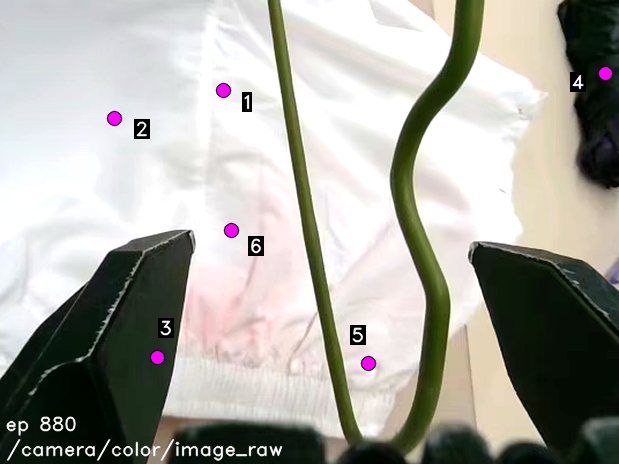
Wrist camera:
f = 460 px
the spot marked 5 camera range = 25 centimeters.
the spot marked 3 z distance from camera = 8 centimeters.
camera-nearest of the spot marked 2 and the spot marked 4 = The spot marked 2.
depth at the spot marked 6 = 24 centimeters.
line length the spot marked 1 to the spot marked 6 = 8 centimeters.
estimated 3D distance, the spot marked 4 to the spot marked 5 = 40 centimeters.
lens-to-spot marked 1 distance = 26 centimeters.
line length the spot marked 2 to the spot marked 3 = 19 centimeters.
